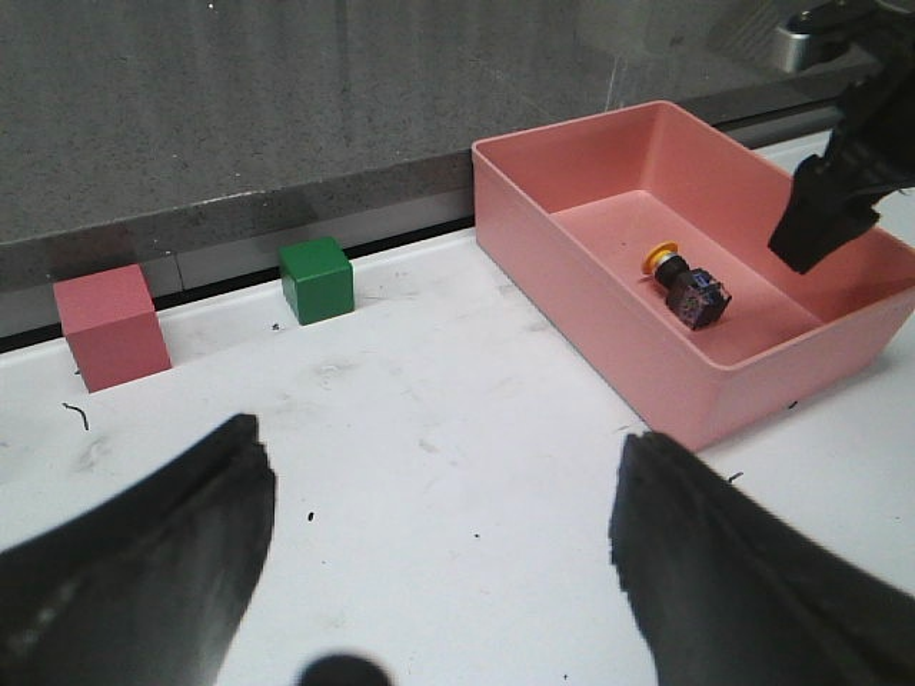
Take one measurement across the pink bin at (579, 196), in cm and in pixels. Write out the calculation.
Actual size ≈ 34.8 cm
Edges: (474, 151), (843, 375)
Apparent size = sqrt((843 - 474)^2 + (375 - 151)^2) = 432 px
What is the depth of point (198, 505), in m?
0.086
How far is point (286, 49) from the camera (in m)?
0.779
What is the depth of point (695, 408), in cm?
46.5
